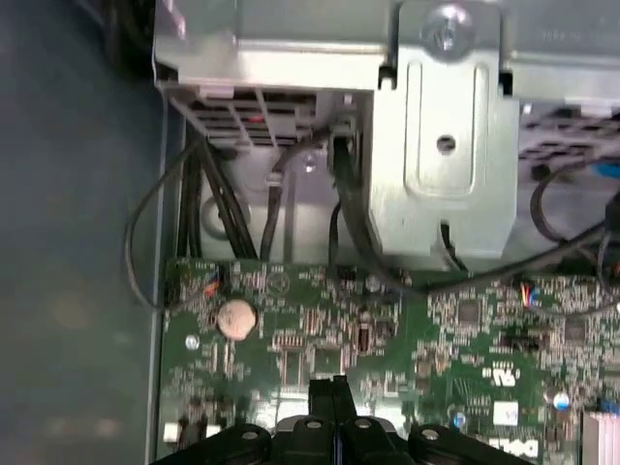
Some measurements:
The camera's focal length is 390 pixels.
### Please check if the coin battery's width goes beyond 0.97 centimetres. Write 1 for yes and 0 for no.
1

### If I'm looking through this camera, how far away is the coin battery? A rough figure will do. Don't use digits.
Twenty centimetres.

